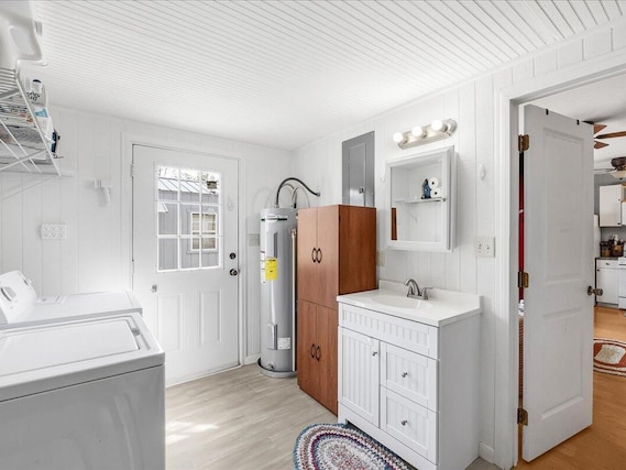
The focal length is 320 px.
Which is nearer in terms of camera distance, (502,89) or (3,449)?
(3,449)

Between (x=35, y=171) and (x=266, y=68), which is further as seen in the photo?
(x=35, y=171)

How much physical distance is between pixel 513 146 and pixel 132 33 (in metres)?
2.11

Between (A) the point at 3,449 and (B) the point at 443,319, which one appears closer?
(A) the point at 3,449

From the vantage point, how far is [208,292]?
10.2 ft

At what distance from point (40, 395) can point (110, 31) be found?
1575 mm

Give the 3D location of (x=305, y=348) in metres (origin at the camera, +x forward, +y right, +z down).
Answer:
(2.76, -0.07, 0.98)

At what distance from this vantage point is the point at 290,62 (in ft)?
5.96

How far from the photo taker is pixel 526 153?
1859mm

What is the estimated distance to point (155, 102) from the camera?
240 centimetres

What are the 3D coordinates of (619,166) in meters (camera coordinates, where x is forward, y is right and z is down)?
(3.76, 3.68, -0.82)

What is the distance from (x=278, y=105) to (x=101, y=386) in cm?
207

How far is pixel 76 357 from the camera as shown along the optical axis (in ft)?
3.82

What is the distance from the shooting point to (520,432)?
2075mm

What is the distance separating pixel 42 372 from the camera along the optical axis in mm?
1038

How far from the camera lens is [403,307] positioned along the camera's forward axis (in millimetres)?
2032

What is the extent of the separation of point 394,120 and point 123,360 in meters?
2.36

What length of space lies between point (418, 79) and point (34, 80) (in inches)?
82.6

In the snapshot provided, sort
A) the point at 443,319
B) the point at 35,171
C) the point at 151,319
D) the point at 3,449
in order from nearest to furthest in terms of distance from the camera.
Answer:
the point at 3,449 → the point at 443,319 → the point at 35,171 → the point at 151,319

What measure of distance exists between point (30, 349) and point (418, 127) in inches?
96.4

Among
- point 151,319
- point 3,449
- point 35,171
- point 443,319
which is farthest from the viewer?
point 151,319

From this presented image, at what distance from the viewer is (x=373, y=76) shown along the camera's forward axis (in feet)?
6.54

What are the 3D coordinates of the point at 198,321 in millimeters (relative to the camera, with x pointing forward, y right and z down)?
(3061, -1096, 834)
